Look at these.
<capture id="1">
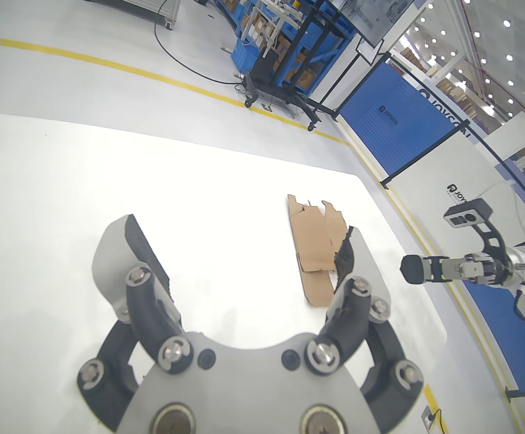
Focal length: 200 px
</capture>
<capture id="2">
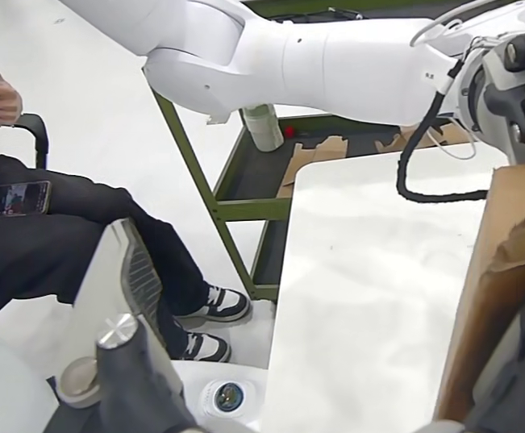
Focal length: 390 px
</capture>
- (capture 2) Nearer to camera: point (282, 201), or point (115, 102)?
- Point (282, 201).
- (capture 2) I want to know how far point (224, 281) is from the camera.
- ~1.31 m.
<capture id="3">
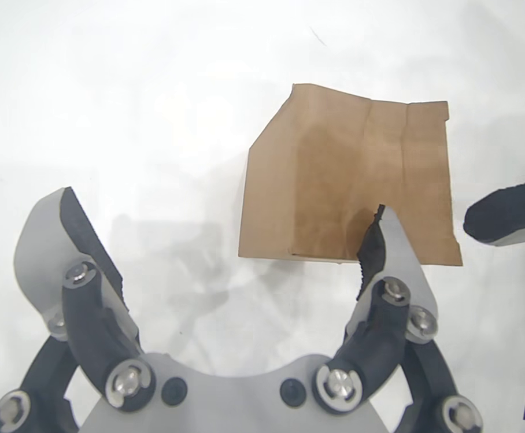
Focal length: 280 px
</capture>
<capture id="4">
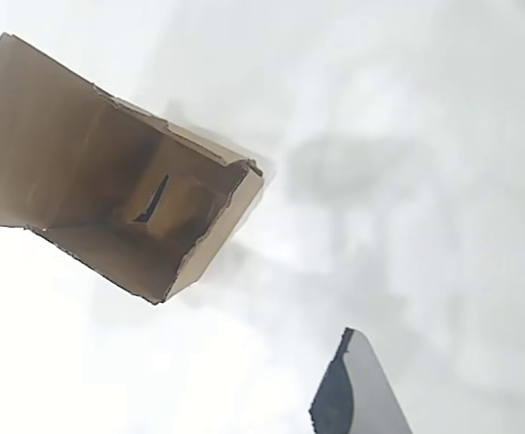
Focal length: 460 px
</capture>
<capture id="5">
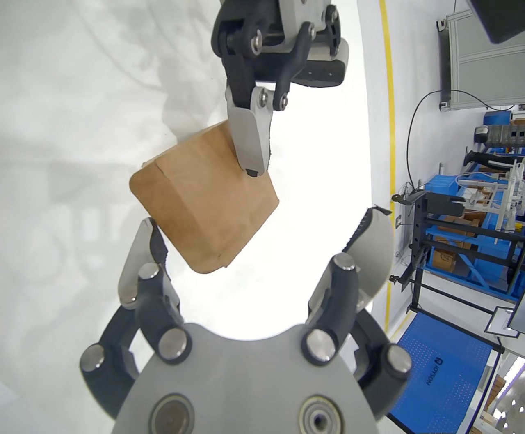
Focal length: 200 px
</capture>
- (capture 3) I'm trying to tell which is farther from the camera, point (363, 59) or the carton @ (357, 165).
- Point (363, 59).
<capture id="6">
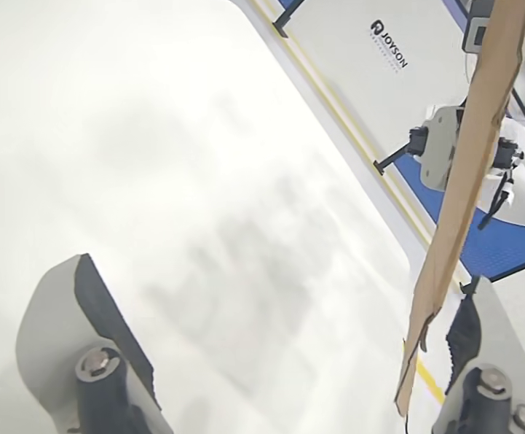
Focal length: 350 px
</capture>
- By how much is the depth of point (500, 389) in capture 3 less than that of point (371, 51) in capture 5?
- 1.06 m.
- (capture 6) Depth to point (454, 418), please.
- ~0.07 m.
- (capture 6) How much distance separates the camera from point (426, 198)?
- ~3.00 m.
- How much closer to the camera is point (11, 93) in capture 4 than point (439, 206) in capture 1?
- 2.28 m.
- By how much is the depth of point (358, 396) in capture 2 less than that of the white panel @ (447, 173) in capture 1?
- 1.96 m.
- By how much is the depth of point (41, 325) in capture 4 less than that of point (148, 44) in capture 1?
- 1.41 m.
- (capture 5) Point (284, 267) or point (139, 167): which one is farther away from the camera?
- Point (284, 267).
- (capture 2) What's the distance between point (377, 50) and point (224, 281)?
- ~1.09 m.
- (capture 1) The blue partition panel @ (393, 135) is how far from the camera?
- ~2.80 m.
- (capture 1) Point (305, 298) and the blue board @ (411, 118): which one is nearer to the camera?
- Point (305, 298).
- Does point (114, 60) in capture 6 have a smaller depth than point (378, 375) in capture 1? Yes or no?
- No.
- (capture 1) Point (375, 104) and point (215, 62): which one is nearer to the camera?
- Point (215, 62).
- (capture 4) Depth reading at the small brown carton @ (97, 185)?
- ~0.27 m.
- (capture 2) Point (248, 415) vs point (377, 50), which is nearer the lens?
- Point (377, 50).
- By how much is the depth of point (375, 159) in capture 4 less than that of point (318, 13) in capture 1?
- 1.42 m.
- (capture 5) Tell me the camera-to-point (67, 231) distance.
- ~0.17 m.
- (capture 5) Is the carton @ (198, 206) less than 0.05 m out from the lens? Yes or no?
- No.
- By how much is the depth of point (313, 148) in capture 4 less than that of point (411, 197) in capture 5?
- 1.48 m.
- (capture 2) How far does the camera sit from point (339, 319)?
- ~0.46 m.
